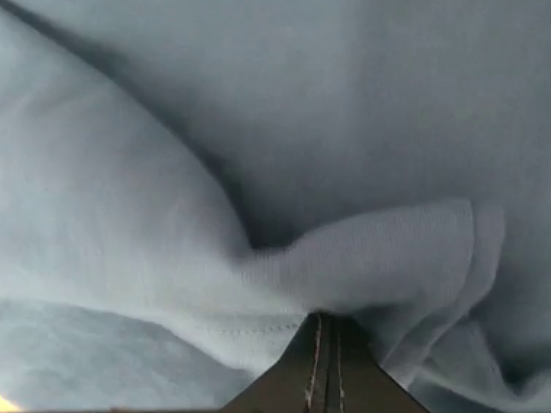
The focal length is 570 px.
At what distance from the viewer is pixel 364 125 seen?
0.410 feet

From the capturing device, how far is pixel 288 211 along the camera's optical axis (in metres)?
0.145

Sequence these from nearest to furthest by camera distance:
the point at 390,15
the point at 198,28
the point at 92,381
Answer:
the point at 390,15 < the point at 198,28 < the point at 92,381

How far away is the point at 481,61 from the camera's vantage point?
4.24 inches

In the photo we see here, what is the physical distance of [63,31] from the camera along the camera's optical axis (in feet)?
0.496

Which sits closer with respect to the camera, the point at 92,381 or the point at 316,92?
the point at 316,92

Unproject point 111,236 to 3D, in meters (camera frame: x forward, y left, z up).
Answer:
(0.148, 0.041, -0.008)

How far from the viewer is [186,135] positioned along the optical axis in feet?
0.487

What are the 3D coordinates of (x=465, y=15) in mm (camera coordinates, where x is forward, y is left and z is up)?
(105, -35, 35)

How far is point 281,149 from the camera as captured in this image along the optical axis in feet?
0.451

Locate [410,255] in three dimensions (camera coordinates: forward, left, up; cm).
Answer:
(12.4, -3.0, -1.1)

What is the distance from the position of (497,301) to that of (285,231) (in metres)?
0.055

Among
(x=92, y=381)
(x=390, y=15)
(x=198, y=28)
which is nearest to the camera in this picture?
(x=390, y=15)

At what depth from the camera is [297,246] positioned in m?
0.132

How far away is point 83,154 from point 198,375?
80mm

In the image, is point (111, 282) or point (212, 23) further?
point (111, 282)

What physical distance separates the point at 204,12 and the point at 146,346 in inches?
4.44

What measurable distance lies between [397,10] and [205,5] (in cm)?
4.3

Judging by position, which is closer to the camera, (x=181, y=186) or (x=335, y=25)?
(x=335, y=25)

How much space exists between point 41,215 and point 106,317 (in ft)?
0.183

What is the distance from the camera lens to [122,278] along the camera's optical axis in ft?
0.494

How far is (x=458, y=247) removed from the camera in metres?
0.121

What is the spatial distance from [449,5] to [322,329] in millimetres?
70
